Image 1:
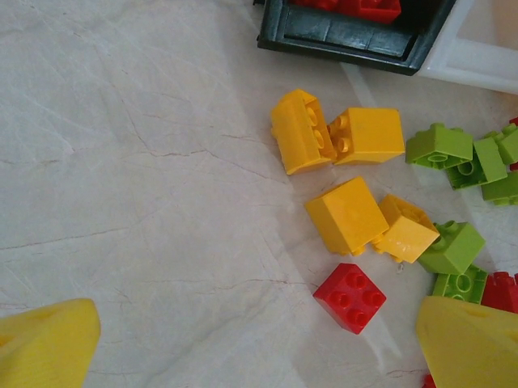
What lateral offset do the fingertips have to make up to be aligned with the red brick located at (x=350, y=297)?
Something like 0.059 metres to the right.
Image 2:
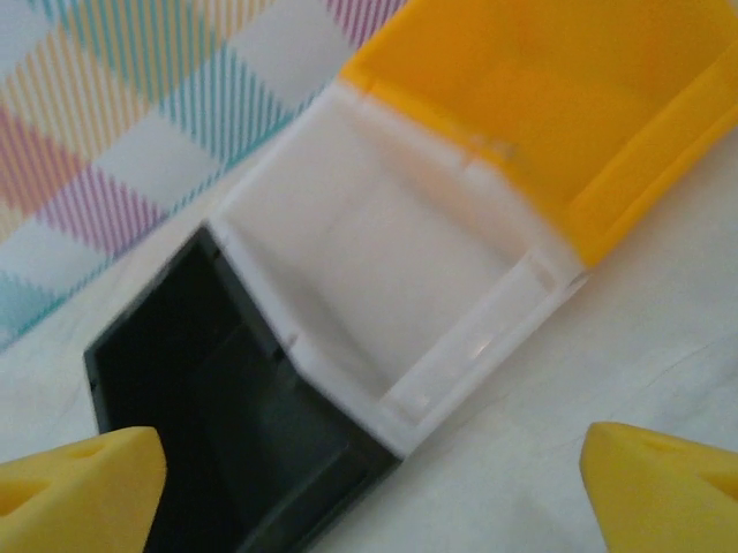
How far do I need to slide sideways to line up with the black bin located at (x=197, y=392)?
About 0.124 metres to the left, I think.
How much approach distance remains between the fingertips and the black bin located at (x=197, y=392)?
0.192 metres along the approach axis.
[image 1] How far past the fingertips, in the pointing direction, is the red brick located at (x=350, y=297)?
Looks like 0.081 metres.
